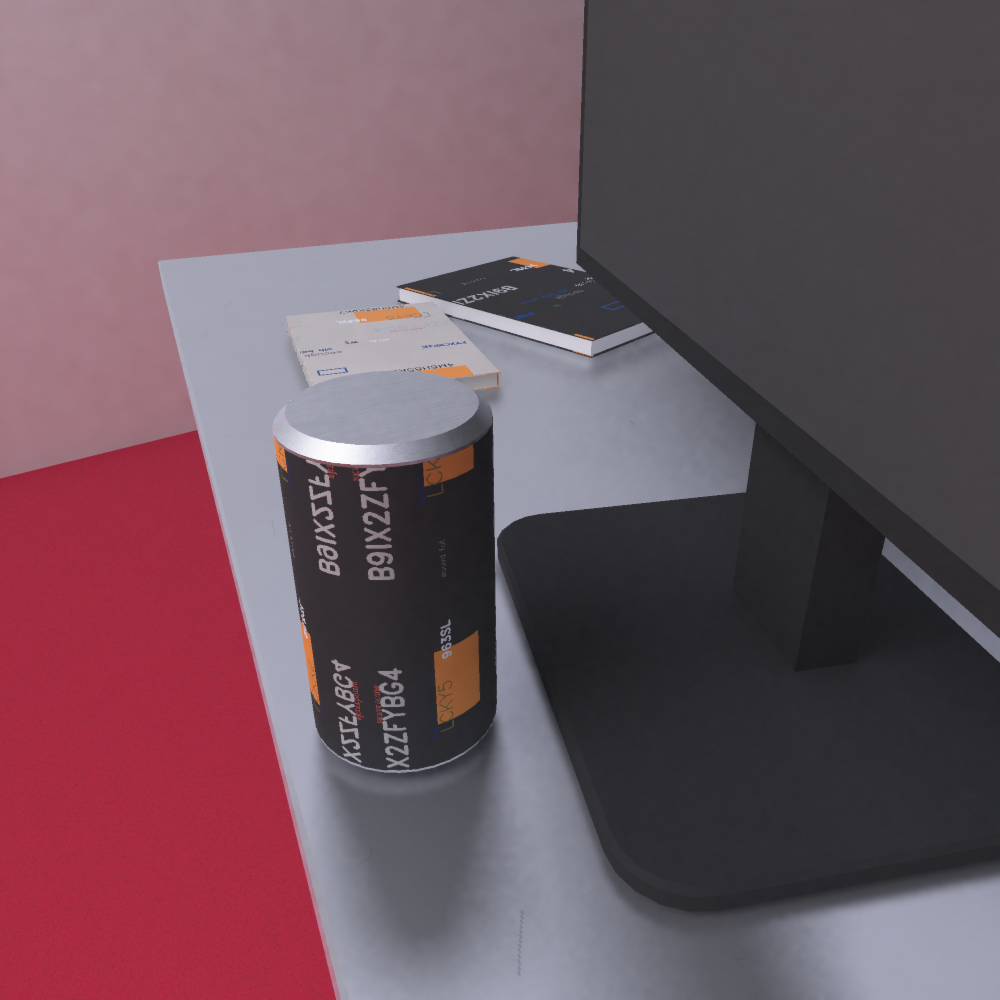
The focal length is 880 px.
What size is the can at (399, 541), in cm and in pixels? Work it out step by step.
Physical size ≈ 13.2 cm
Edge pixels: (375, 371), (431, 767)
Size in pixels = √((431 - 375)² + (767 - 371)²) = 400 px
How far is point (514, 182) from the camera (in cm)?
298.7
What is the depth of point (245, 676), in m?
1.663
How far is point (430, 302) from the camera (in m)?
0.755
